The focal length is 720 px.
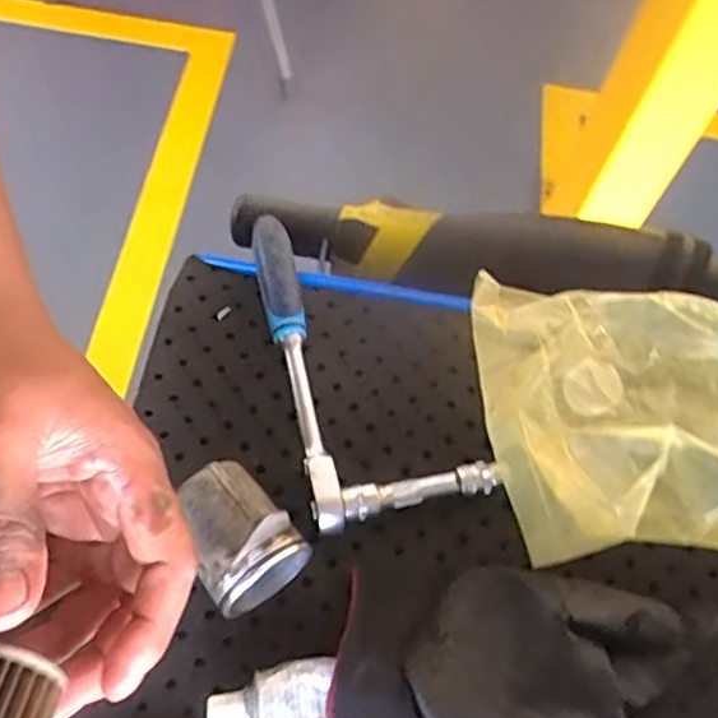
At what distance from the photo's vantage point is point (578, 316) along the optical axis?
42.6 cm

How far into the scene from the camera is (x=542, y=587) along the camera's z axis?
0.345m

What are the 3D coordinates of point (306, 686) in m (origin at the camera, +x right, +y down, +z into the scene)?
(-0.023, 0.143, 0.305)

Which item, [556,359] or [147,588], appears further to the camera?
[556,359]

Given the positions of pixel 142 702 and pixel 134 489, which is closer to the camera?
pixel 134 489

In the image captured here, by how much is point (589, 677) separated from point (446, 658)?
0.064m

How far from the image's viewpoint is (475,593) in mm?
346

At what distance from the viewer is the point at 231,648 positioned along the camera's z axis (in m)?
0.332

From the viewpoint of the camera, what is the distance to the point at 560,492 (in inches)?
13.80

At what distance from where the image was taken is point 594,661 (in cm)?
32.3

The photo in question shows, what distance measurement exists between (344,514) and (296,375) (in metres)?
0.079

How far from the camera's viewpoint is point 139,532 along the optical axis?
0.240 metres

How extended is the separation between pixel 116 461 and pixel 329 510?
13.4 cm

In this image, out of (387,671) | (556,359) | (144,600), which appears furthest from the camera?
(556,359)

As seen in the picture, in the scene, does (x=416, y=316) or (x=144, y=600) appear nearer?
(x=144, y=600)

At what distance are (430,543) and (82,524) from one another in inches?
6.80

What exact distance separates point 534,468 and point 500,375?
57 mm

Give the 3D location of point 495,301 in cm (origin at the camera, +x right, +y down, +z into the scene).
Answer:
(8.0, -3.3, 43.0)

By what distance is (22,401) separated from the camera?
230 millimetres

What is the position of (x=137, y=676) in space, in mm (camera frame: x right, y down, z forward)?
(-72, 103, 226)

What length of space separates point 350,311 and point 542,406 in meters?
0.129

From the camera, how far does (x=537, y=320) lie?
16.57 inches

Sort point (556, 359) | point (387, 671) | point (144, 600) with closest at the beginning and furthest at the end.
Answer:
1. point (144, 600)
2. point (387, 671)
3. point (556, 359)
